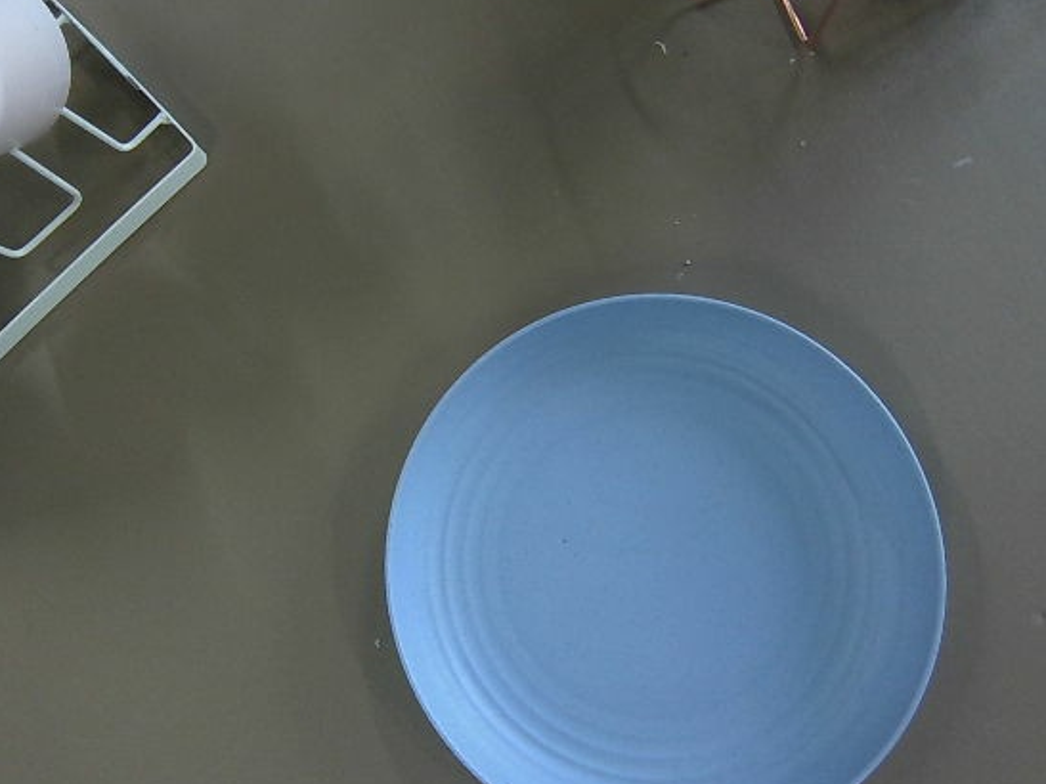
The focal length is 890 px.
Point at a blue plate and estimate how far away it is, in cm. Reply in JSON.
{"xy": [666, 555], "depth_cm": 38.7}
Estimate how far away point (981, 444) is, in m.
0.385
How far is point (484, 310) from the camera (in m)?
0.415
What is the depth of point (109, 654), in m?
0.406
